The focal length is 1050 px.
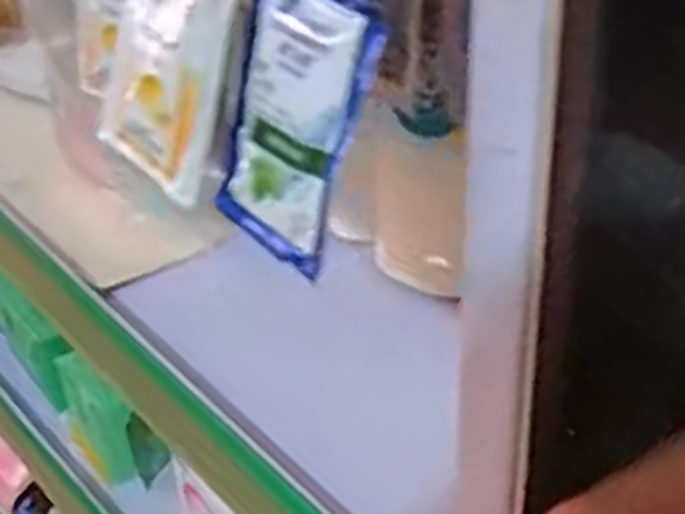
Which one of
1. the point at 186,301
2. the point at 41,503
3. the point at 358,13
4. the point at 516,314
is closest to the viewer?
the point at 358,13

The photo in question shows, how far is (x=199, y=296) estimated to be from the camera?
0.562 metres

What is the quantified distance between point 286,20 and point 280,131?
0.084ft

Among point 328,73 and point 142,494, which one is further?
point 142,494

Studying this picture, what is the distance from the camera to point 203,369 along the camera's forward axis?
1.847 feet

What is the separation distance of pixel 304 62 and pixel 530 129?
0.177 feet

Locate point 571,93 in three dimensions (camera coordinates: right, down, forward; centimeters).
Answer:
(4.7, -3.4, 21.7)

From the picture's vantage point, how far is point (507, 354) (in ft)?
0.846

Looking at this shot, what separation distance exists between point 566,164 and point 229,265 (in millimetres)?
361

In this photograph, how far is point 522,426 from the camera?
270 millimetres

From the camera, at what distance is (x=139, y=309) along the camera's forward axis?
0.549m

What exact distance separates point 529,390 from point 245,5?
4.61 inches

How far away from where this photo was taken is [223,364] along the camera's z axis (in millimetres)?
568

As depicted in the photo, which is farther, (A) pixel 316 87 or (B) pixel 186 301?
(B) pixel 186 301

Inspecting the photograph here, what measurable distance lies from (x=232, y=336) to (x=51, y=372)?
0.871 feet

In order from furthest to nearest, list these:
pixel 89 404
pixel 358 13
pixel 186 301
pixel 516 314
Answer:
1. pixel 89 404
2. pixel 186 301
3. pixel 516 314
4. pixel 358 13

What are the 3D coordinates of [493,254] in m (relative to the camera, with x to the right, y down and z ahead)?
(0.035, -0.001, 0.246)

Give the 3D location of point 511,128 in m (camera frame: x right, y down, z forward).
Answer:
(0.036, -0.027, 0.223)

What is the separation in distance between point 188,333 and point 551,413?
0.314 metres

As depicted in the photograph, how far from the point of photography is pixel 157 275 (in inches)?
21.96

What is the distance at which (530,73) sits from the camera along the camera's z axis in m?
0.214

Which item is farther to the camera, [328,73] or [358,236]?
[358,236]

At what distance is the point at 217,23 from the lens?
250 millimetres
